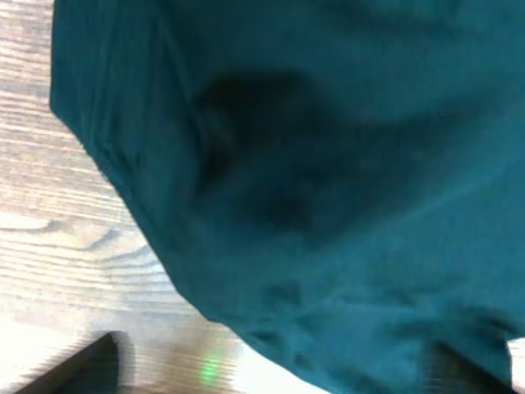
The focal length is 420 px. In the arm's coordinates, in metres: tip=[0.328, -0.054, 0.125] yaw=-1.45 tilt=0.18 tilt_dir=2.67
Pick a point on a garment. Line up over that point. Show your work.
Garment: pixel (386, 143)
Where the gripper would land: (304, 126)
Offset right in the picture ≈ 0.040 m
Offset up in the picture ≈ -0.006 m
Picture right, in the arm's axes = (cos(yaw), sin(yaw)) = (cos(-1.45), sin(-1.45)) = (0.121, -0.993)
Picture up, in the arm's axes = (-sin(yaw), cos(yaw)) = (0.993, 0.121)
Move = offset right × picture right + offset up × picture up = 0.040 × (0.121, -0.993) + (-0.006) × (0.993, 0.121) = (-0.001, -0.040) m
New position = tip + move = (0.328, -0.054) + (-0.001, -0.040) = (0.327, -0.094) m
Length of the move = √((-0.001)² + (-0.040)²) = 0.040 m
Lined up before the move (within 0.02 m)? 0.040 ≥ 0.02, so no
